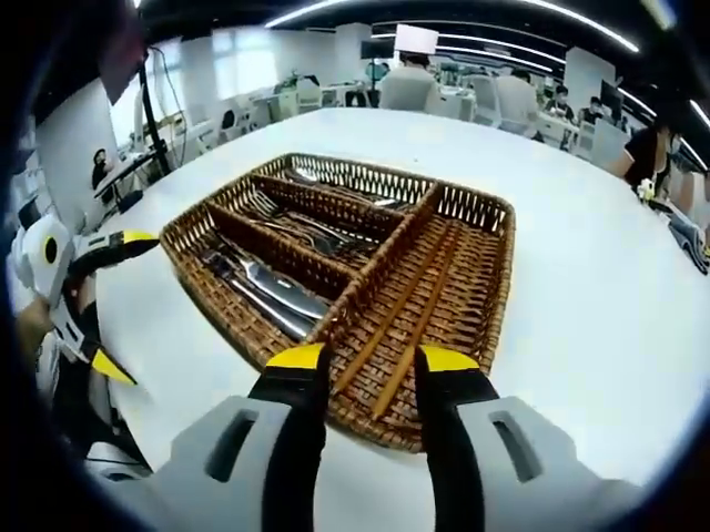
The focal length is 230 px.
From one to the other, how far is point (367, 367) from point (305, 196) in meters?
0.214

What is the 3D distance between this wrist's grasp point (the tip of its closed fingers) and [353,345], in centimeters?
4.8

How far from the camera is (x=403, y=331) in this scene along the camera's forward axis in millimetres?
178

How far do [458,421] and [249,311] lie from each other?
7.74 inches

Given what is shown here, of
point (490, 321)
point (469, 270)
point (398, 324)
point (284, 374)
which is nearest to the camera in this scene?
point (284, 374)

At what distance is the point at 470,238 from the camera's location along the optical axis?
0.837 feet

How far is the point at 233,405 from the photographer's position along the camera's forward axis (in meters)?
0.056

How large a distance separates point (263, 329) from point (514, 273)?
263 mm

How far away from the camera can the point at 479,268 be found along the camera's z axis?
22.4 cm

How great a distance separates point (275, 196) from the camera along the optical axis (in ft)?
1.030

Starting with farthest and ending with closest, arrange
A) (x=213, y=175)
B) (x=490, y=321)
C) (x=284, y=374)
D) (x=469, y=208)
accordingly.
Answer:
(x=213, y=175), (x=469, y=208), (x=490, y=321), (x=284, y=374)

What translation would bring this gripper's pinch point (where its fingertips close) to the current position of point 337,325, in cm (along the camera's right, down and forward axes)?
(-3.0, -0.5, 2.6)

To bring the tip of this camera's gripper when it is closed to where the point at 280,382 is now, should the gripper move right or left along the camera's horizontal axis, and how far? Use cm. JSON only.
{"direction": "left", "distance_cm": 4.3}

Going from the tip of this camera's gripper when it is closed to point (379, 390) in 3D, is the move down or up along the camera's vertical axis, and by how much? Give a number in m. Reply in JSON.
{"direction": "down", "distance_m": 0.041}

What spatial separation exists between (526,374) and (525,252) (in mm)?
166

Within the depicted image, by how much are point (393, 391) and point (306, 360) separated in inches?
3.23

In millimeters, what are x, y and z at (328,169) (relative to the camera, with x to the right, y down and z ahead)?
(-56, -126, 340)

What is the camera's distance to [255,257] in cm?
24.7

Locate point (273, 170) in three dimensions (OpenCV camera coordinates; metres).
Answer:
(-0.151, -0.134, 0.349)

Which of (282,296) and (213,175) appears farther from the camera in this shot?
(213,175)

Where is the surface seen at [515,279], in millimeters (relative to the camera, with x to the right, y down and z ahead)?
(164, 31, 221)

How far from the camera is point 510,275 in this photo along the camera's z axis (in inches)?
6.08

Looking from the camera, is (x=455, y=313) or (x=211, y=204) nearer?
(x=455, y=313)

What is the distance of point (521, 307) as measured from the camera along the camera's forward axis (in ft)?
0.634

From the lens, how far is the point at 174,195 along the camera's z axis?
0.417 metres

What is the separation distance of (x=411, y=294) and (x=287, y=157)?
1.014 feet

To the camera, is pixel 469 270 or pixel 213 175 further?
pixel 213 175
